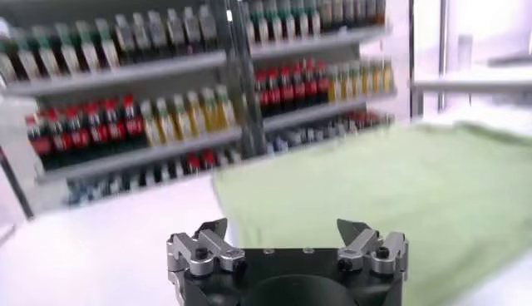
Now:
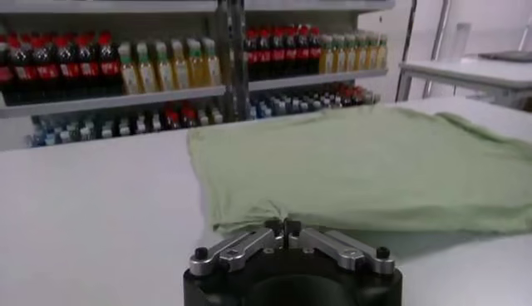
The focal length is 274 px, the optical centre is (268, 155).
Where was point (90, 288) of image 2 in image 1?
out of view
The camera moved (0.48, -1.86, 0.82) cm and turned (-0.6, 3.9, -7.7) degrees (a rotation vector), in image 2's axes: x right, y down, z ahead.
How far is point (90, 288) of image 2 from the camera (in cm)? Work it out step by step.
Match in image 1: out of view, so can't triangulate
Estimated depth ≈ 26.0 cm
